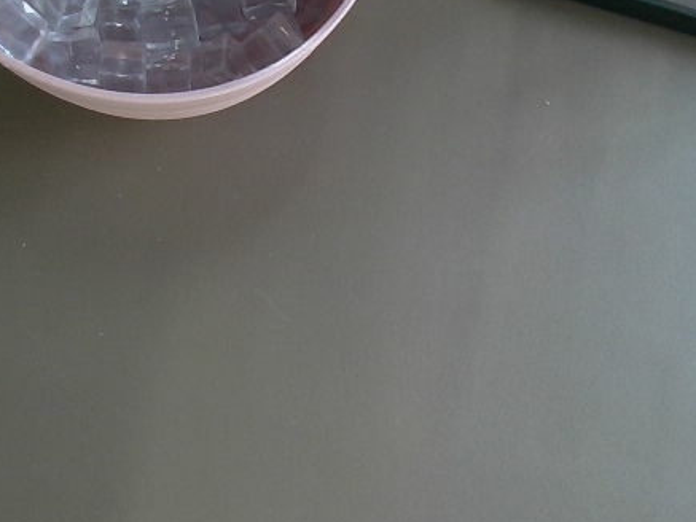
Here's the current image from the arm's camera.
Prompt: Point (363, 336) — depth?
Response: 37.3 centimetres

Prompt: Need to know the nearer one: point (426, 46) or point (11, 470).
Response: point (11, 470)

Prompt: does point (132, 288) exceed 70 centimetres in distance from the camera
Answer yes or no.
Response: no

Prompt: I want to know how far point (341, 261) is from the camera.
Response: 37.8 centimetres

